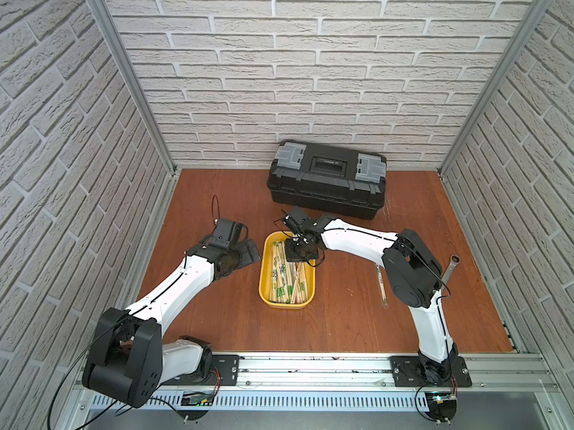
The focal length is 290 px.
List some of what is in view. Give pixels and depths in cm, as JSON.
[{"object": "aluminium base rail", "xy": [208, 392], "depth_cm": 74.2}]
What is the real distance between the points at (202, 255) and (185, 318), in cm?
35.7
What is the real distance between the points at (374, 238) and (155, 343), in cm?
42.7
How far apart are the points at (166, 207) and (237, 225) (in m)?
0.55
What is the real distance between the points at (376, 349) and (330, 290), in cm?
20.3
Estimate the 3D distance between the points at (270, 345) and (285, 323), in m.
0.07
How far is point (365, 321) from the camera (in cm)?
84.3
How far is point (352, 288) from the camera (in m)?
0.91
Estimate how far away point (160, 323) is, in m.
0.44
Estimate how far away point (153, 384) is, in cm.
44.1
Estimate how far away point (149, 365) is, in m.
0.41
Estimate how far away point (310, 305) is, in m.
0.87
